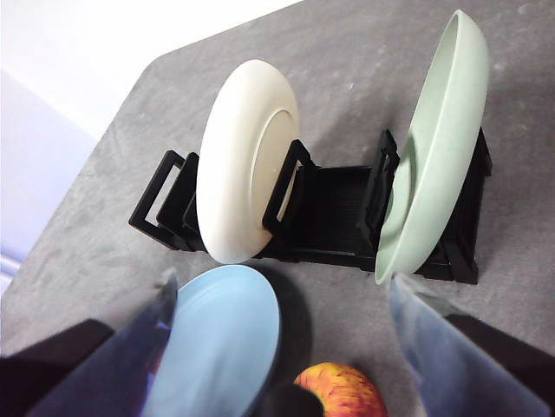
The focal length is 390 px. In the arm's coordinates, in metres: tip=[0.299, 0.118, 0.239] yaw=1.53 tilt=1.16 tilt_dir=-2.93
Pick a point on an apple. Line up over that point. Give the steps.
Apple: pixel (342, 392)
Going straight down, the gripper lands: below the picture
Error right in the picture ≈ -0.044 m
Error up in the picture ≈ 0.014 m
Picture right, in the arm's axes = (cos(yaw), sin(yaw)) = (cos(1.53), sin(1.53)) = (0.041, 0.999)
Picture up, in the arm's axes = (-sin(yaw), cos(yaw)) = (-0.999, 0.041)
Move = error right × picture right + error up × picture up = -0.044 × (0.041, 0.999) + 0.014 × (-0.999, 0.041) = (-0.016, -0.043) m
New position = tip + move = (0.299, 0.118) + (-0.016, -0.043) = (0.283, 0.075) m
Distance to move = √((-0.016)² + (-0.043)²) = 0.046 m
Lined up to begin with (within 0.02 m)? 0.046 ≥ 0.02, so no
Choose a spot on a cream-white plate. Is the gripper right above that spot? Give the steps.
Cream-white plate: pixel (247, 160)
Going straight down, the gripper lands: below the picture
Error right in the picture ≈ -0.073 m
Error up in the picture ≈ 0.168 m
Picture right, in the arm's axes = (cos(yaw), sin(yaw)) = (cos(1.53), sin(1.53)) = (0.041, 0.999)
Picture up, in the arm's axes = (-sin(yaw), cos(yaw)) = (-0.999, 0.041)
Move = error right × picture right + error up × picture up = -0.073 × (0.041, 0.999) + 0.168 × (-0.999, 0.041) = (-0.171, -0.066) m
New position = tip + move = (0.299, 0.118) + (-0.171, -0.066) = (0.128, 0.052) m
Distance to move = √((-0.171)² + (-0.066)²) = 0.183 m
Lined up (within 0.02 m)? 0.183 ≥ 0.02, so no
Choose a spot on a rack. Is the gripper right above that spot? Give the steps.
Rack: pixel (334, 218)
Going straight down, the gripper lands: below the picture
Error right in the picture ≈ -0.053 m
Error up in the picture ≈ 0.204 m
Picture right, in the arm's axes = (cos(yaw), sin(yaw)) = (cos(1.53), sin(1.53)) = (0.041, 0.999)
Picture up, in the arm's axes = (-sin(yaw), cos(yaw)) = (-0.999, 0.041)
Move = error right × picture right + error up × picture up = -0.053 × (0.041, 0.999) + 0.204 × (-0.999, 0.041) = (-0.206, -0.045) m
New position = tip + move = (0.299, 0.118) + (-0.206, -0.045) = (0.093, 0.073) m
Distance to move = √((-0.206)² + (-0.045)²) = 0.211 m
Lined up (within 0.02 m)? 0.211 ≥ 0.02, so no
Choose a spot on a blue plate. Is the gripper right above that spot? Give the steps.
Blue plate: pixel (221, 340)
Going straight down, the gripper lands: below the picture
Error right in the picture ≈ -0.201 m
Error up in the picture ≈ 0.104 m
Picture right, in the arm's axes = (cos(yaw), sin(yaw)) = (cos(1.53), sin(1.53)) = (0.041, 0.999)
Picture up, in the arm's axes = (-sin(yaw), cos(yaw)) = (-0.999, 0.041)
Move = error right × picture right + error up × picture up = -0.201 × (0.041, 0.999) + 0.104 × (-0.999, 0.041) = (-0.112, -0.197) m
New position = tip + move = (0.299, 0.118) + (-0.112, -0.197) = (0.187, -0.079) m
Distance to move = √((-0.112)² + (-0.197)²) = 0.227 m
Lined up (within 0.02 m)? 0.227 ≥ 0.02, so no
